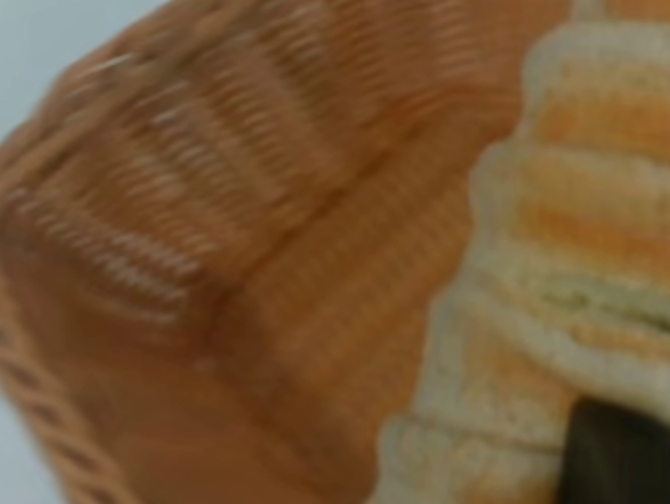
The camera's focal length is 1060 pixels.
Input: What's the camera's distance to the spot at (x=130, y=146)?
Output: 13.4 inches.
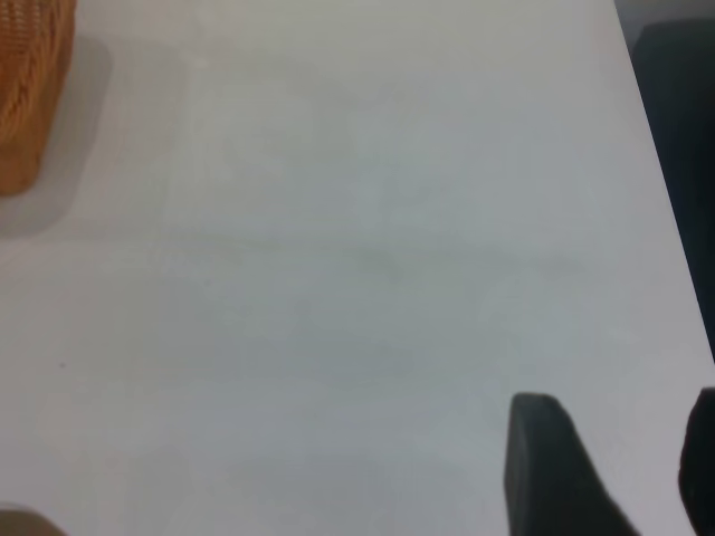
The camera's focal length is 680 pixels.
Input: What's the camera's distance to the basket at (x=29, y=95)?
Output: 17.3 inches.
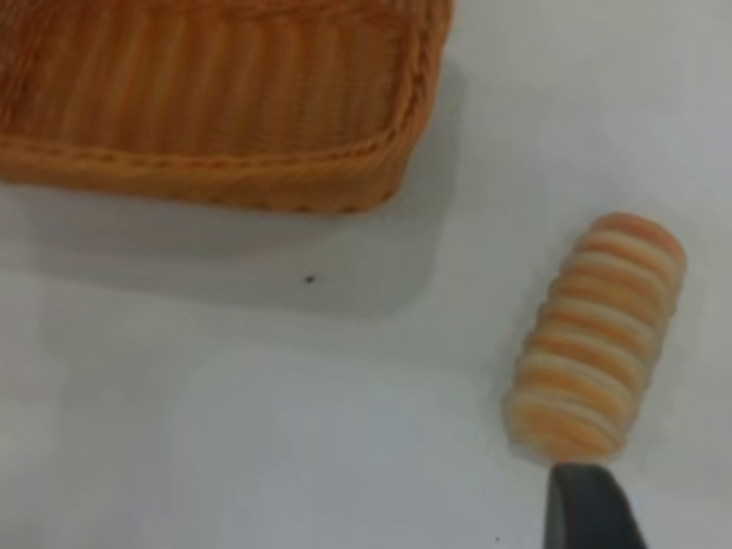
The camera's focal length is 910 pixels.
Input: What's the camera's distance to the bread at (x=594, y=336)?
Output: 18.2 inches.
